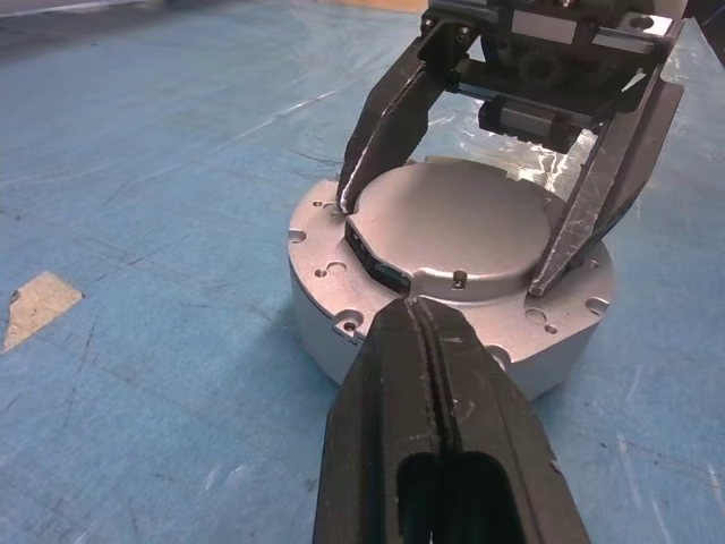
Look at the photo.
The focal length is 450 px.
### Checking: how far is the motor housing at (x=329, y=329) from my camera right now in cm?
It's about 11.1 cm away.

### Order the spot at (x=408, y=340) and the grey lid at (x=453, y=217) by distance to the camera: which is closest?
The spot at (x=408, y=340), I think.

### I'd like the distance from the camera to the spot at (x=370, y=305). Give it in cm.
Looks like 11.0 cm.

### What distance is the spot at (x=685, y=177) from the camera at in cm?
24.7 cm.

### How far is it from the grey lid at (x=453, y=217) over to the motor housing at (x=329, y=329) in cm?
They're about 4.8 cm apart.

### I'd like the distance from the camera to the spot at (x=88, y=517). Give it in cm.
Maybe 10.6 cm.

